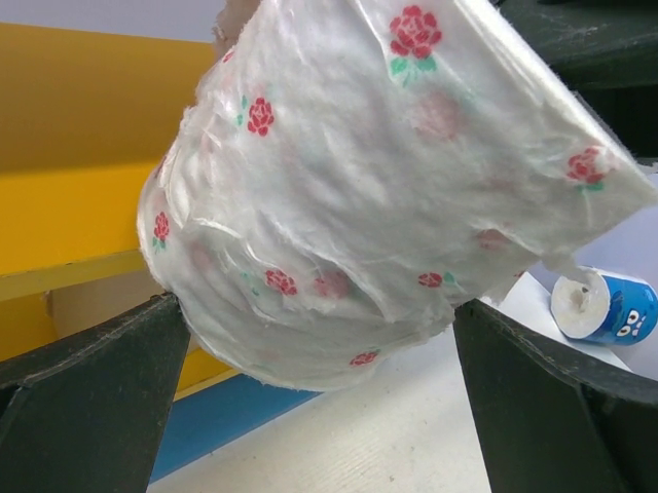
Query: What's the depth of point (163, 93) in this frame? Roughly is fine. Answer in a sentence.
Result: Point (163, 93) sits about 27 centimeters away.
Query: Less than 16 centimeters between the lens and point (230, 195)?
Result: Yes.
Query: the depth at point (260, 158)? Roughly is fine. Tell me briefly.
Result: Around 9 centimeters.
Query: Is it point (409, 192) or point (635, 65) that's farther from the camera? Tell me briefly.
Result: Looks like point (635, 65).
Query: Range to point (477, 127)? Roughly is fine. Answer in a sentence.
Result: That's 7 centimeters.
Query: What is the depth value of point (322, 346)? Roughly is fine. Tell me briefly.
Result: 11 centimeters.
